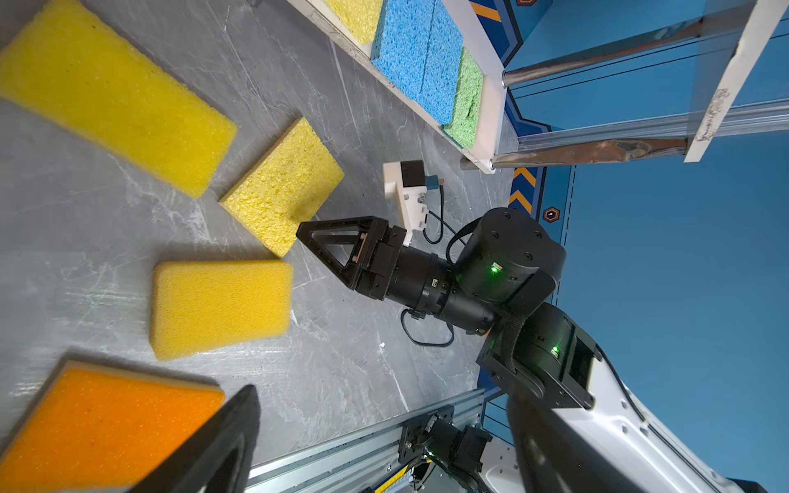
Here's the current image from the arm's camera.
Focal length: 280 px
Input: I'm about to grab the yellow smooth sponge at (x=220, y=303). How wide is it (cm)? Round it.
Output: 7 cm, roughly.
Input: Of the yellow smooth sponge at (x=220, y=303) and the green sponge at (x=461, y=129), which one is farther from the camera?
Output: the green sponge
